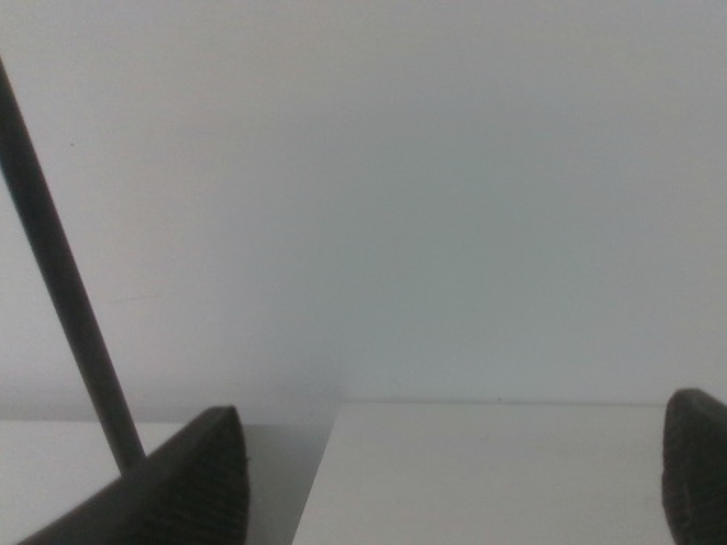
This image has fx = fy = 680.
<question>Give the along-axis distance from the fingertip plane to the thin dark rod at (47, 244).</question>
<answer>Approx. 24.8 centimeters.</answer>
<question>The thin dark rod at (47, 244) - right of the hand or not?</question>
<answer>No.</answer>
